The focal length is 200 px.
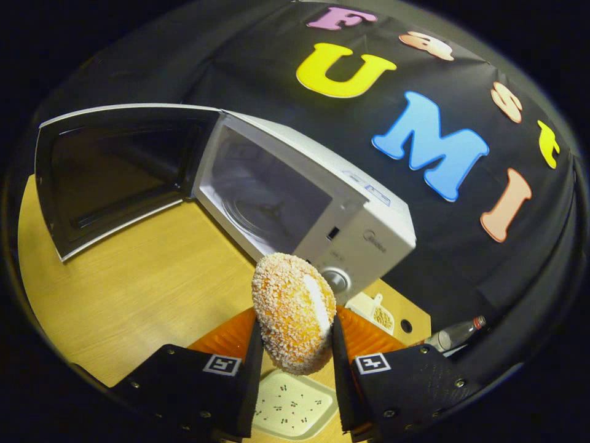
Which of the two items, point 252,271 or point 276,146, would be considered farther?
point 252,271

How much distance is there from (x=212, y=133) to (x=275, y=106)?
40.5 cm

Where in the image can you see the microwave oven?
[302,203]

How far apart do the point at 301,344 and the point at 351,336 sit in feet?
0.10

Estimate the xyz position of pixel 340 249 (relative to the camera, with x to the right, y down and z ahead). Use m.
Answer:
(0.057, 0.039, 0.237)

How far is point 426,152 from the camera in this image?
18.32 inches

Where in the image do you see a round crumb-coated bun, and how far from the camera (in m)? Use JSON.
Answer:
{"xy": [294, 312], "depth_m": 0.104}

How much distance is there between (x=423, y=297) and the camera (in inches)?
22.44

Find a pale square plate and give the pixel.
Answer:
[295, 406]

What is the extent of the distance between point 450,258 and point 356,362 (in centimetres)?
68.5

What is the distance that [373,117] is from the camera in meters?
0.50

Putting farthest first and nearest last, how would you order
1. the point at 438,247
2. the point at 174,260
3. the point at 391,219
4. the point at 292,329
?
the point at 438,247
the point at 174,260
the point at 391,219
the point at 292,329

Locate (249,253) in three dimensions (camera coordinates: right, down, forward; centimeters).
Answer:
(-8.5, 6.9, 35.8)

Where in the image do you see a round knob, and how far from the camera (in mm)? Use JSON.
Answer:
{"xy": [336, 279], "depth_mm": 247}

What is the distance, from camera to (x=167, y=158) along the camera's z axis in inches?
10.95

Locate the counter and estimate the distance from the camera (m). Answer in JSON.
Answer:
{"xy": [134, 289], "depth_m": 0.199}

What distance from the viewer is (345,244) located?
0.23 m

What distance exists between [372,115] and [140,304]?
0.75 meters

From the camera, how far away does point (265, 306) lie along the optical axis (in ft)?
0.36

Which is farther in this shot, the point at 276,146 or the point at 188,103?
the point at 188,103

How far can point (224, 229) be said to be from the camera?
1.307 feet

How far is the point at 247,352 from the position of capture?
7.4cm
